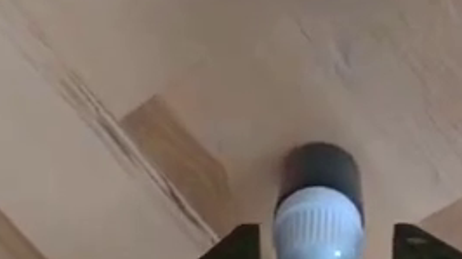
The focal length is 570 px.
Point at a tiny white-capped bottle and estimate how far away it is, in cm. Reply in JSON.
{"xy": [316, 218], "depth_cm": 10.5}
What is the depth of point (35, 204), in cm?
14.7
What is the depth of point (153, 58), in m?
0.13
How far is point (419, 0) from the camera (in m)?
0.12
